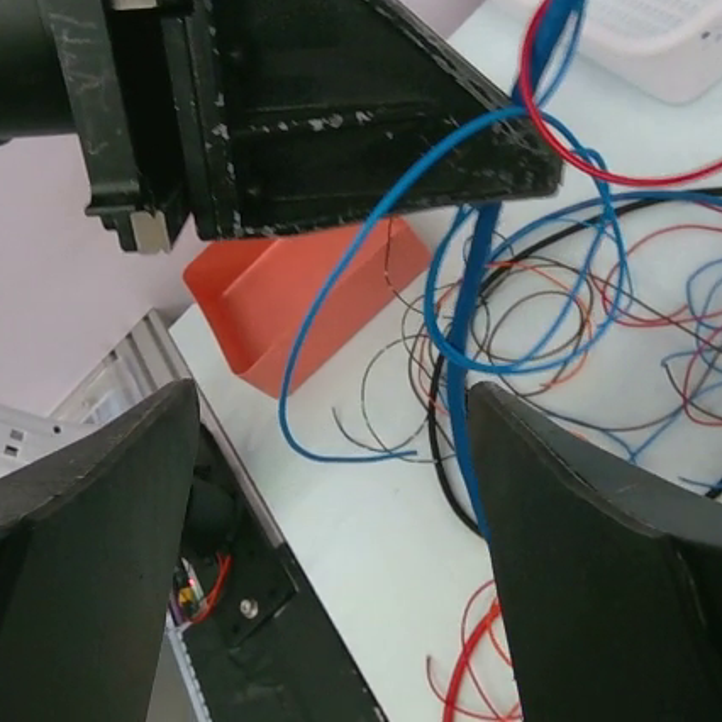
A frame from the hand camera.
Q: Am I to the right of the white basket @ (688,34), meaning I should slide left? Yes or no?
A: No
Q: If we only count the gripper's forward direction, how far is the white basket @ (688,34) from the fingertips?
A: Still 33 centimeters.
